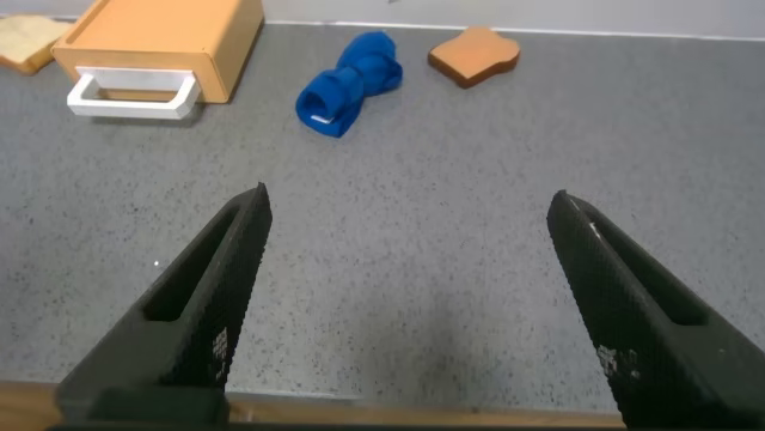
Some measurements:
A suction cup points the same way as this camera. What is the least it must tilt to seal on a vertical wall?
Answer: 55 degrees
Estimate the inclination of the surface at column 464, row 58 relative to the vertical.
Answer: 88 degrees
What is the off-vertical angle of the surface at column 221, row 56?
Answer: 0 degrees
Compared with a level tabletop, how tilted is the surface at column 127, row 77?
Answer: 83 degrees
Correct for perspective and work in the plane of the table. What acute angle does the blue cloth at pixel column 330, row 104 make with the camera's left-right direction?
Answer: 54 degrees
